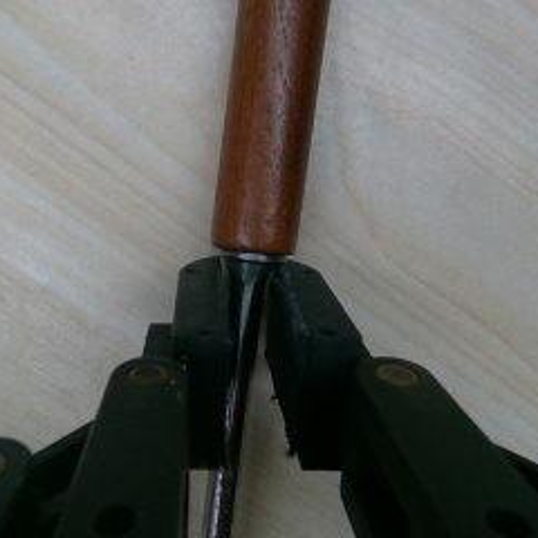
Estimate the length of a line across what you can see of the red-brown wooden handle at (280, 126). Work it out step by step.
Actual size: about 1.5 cm
Edges: (224, 119), (311, 130)
Apparent size = sqrt((311 - 224)^2 + (130 - 119)^2) = 88 px
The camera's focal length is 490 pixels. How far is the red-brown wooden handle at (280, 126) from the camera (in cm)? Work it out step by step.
Distance = focal length * actual size / apparent size = 490 * 1.5 / 88 = 8.4 cm
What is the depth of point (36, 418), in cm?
11.9
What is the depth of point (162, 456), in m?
0.06
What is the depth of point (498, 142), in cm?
11.3
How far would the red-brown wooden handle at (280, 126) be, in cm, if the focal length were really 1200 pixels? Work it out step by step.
Distance = focal length * actual size / apparent size = 1200 * 1.5 / 88 = 20.5 cm
